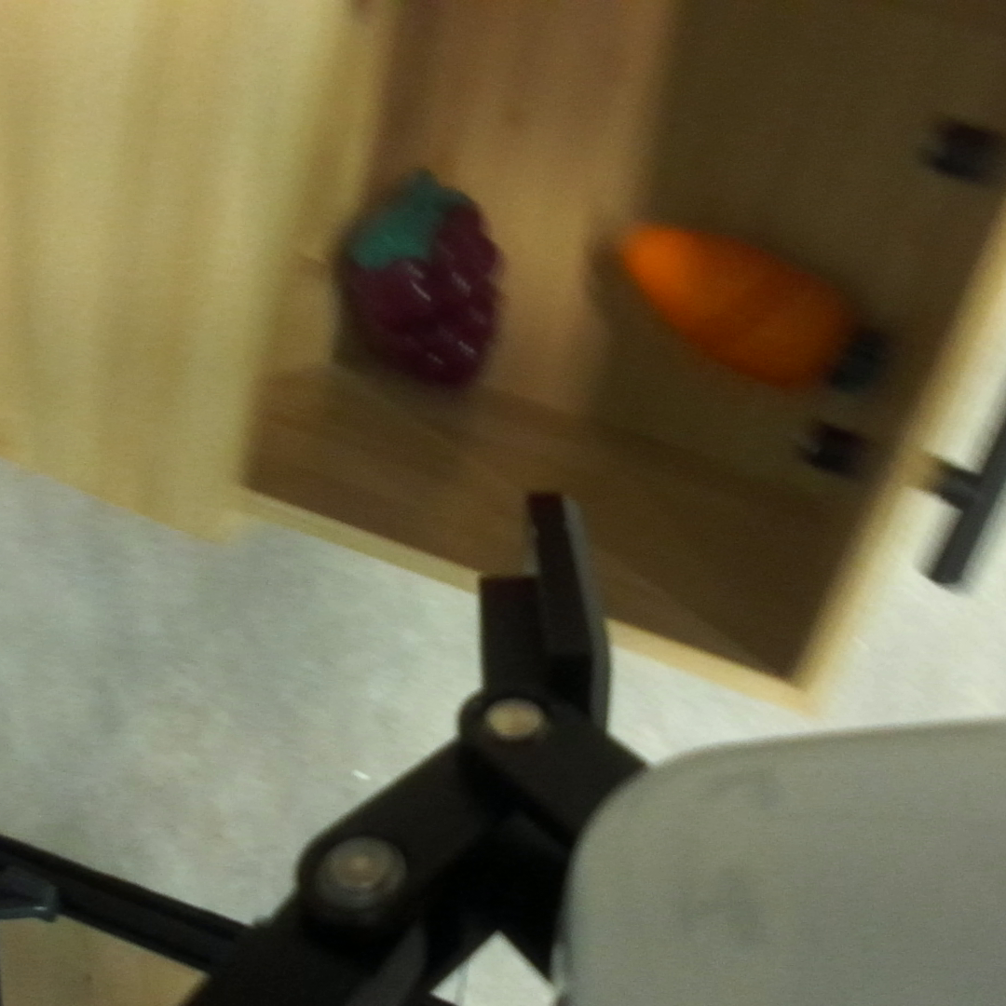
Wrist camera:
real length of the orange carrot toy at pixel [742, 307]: 0.075 m
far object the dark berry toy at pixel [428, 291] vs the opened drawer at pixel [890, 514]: The dark berry toy
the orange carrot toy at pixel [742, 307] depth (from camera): 0.305 m
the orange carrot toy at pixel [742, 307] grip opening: 0.036 m
